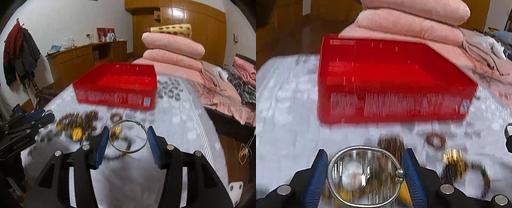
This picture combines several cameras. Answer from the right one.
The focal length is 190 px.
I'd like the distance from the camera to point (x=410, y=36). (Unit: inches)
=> 39.7 inches, roughly.
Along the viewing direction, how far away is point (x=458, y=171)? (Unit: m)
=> It's 0.196 metres away.
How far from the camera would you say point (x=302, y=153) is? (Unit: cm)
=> About 19.9 centimetres from the camera.
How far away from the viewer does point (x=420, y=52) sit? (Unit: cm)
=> Its depth is about 46.5 centimetres.
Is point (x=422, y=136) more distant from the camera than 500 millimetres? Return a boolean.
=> False
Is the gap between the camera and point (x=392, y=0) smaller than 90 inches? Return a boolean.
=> True
